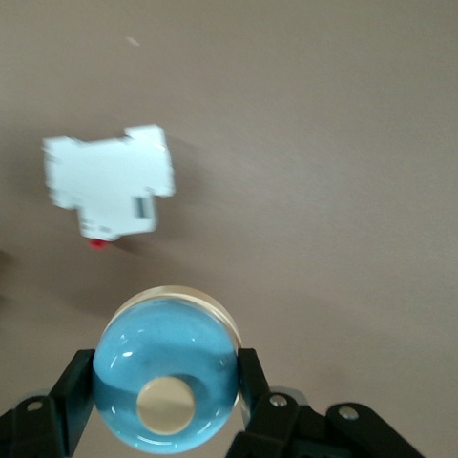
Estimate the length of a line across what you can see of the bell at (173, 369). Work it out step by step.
Actual span ≈ 5.4 cm
Edges: (93, 364), (238, 374)
Span in the image = √((238 − 93)² + (374 − 364)²) = 145 px
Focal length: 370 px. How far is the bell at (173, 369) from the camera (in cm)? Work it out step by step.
Distance = focal length × actual span / span in the image = 370 × 5.4 / 145 = 13.8 cm
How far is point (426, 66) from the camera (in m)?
0.264
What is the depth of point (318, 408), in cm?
29.8
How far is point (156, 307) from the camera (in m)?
0.141
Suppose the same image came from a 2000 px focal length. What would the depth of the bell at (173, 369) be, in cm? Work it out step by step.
Distance = focal length × actual span / span in the image = 2000 × 5.4 / 145 = 74.5 cm
